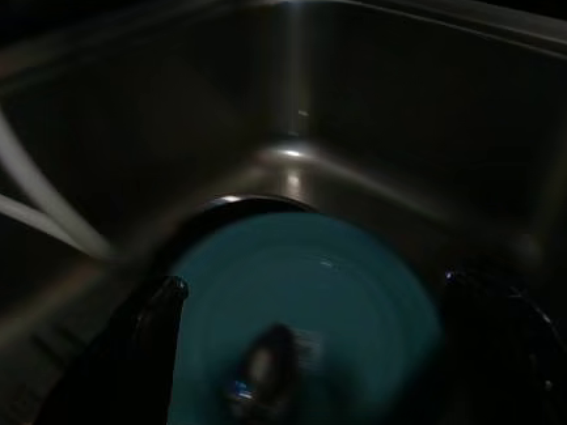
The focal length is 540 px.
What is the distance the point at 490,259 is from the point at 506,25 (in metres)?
0.20

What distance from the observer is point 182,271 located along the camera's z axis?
392 mm

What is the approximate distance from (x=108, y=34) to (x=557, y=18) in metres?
0.35

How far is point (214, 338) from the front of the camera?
35.9cm

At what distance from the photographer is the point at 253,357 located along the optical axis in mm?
347

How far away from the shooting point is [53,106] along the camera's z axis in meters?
0.39

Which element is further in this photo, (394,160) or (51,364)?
(394,160)

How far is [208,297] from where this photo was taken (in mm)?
381

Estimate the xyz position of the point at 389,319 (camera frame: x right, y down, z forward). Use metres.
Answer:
(0.074, 0.075, 0.375)

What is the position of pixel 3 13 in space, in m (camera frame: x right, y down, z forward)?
(-0.205, -0.145, 0.390)

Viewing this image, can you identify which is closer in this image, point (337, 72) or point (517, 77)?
point (517, 77)

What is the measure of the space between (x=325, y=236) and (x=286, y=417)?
14.5 centimetres

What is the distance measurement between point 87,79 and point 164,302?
0.35 metres

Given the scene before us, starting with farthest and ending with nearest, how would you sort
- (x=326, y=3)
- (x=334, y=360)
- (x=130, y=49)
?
1. (x=326, y=3)
2. (x=130, y=49)
3. (x=334, y=360)

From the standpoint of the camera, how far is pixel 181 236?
0.50m

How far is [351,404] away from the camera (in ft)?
1.10

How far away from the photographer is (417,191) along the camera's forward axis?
1.755 ft

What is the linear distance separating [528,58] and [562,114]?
0.05 m

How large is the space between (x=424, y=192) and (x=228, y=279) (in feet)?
0.78

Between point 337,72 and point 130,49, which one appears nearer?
point 130,49

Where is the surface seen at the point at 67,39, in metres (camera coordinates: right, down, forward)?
(-0.158, -0.127, 0.392)

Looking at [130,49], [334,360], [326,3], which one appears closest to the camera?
[334,360]

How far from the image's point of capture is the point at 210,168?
1.749ft
